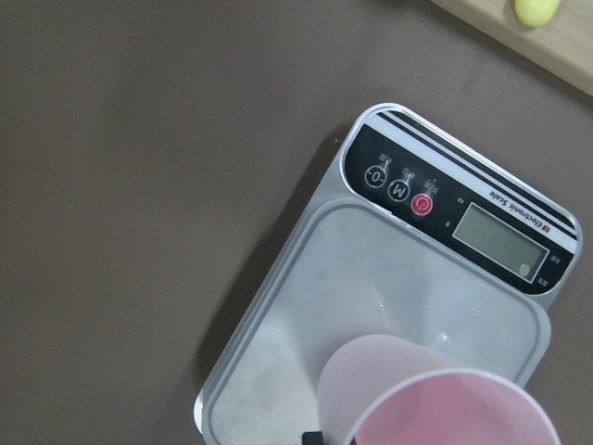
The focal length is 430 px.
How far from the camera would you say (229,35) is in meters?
0.232

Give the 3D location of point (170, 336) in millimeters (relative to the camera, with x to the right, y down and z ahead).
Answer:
(-72, 63, 244)

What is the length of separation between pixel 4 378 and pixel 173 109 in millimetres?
176

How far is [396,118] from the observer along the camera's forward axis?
224mm

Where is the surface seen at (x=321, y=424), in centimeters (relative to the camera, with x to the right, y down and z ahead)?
(1.1, 8.4, 18.1)

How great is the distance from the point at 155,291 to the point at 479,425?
178 millimetres

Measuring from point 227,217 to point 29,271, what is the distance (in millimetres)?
111

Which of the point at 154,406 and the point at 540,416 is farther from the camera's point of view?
the point at 154,406

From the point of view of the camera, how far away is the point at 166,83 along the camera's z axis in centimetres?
23.1

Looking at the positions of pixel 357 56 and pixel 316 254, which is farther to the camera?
pixel 357 56

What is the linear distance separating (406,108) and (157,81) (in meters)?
0.132

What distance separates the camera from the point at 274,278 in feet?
0.692

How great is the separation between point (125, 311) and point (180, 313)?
3.0cm

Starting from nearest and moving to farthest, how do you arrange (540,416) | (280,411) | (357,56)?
(540,416)
(280,411)
(357,56)

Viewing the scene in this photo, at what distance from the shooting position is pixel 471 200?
23.3cm

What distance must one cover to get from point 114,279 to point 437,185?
0.183 metres

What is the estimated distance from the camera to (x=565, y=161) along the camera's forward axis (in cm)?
25.8

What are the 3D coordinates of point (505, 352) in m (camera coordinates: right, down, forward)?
(0.109, 0.067, 0.225)

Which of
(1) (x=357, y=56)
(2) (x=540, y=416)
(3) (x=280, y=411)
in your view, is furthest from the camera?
(1) (x=357, y=56)

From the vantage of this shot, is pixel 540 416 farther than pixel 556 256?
No

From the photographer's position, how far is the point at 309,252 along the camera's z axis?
0.210 metres

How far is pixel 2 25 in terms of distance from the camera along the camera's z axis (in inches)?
8.71

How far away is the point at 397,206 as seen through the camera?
22.7cm
